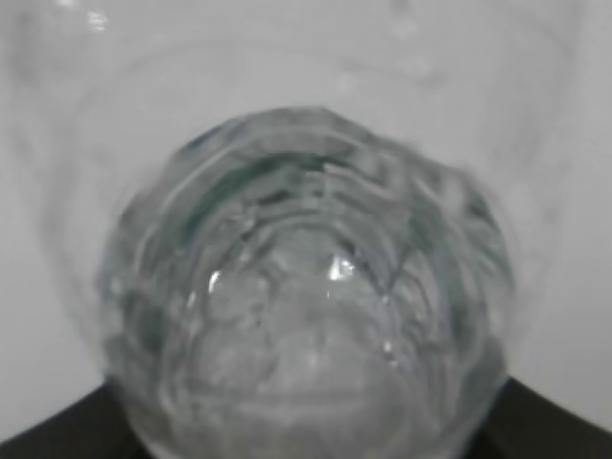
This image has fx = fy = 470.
1. i need the depth for pixel [3, 303]
Give it in millimeters. No need to be exact. Don't use digits.
one hundred seventy-one millimetres
2. how far between pixel [3, 223] and pixel [26, 291]
Give it in millimeters. No need to be exact. Don't use digits.
forty-two millimetres
3. which one is more distant pixel [3, 223] or pixel [478, 104]
pixel [478, 104]
4. So which is further, pixel [530, 354] or pixel [26, 291]?
pixel [26, 291]
5. Report the depth value at pixel [454, 81]. Give it in millimeters. No need to be exact. Don't use digits.
two hundred sixty-five millimetres
6. Camera-to-pixel [7, 387] range? Give it in millimeters. No need to be exact. Don't use digits.
one hundred forty-nine millimetres
7. What's the 3D distance pixel [530, 354] to pixel [7, 387]? Give it in millimeters. No need to be exact. Don't use digits.
one hundred sixty-six millimetres
